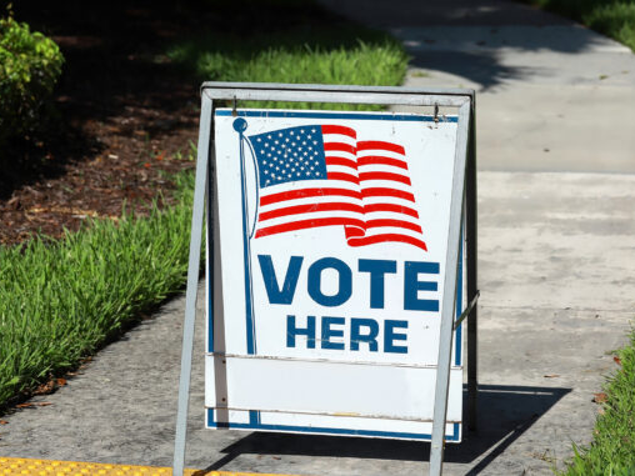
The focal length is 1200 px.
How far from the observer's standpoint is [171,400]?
4787mm

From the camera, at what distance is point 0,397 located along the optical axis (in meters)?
4.60

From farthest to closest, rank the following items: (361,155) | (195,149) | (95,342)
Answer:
(195,149)
(95,342)
(361,155)

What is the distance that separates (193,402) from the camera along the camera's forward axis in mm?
4813

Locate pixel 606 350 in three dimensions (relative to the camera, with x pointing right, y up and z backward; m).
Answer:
(1.28, -0.50, -5.36)

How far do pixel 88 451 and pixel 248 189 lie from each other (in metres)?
1.13

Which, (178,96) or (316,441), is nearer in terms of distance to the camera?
(316,441)

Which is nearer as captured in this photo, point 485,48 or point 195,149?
point 195,149

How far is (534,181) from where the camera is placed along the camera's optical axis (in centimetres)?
813

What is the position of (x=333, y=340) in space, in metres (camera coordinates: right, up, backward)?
(0.05, -0.35, -4.13)

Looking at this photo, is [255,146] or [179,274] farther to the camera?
[179,274]

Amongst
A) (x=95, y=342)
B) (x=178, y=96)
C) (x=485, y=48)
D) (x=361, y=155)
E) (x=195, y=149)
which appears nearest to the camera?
(x=361, y=155)

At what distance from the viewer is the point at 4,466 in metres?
4.15

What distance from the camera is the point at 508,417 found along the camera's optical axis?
4.69m

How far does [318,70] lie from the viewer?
35.4 ft

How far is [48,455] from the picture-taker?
4.27 metres

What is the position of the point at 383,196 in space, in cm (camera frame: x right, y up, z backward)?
(22, 14, -402)

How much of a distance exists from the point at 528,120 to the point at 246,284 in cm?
617

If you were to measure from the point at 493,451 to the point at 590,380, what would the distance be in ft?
2.77

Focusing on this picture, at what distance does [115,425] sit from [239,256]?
915 mm

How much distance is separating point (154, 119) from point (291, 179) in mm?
6091

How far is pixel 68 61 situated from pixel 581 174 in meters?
5.57

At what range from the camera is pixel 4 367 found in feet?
15.4
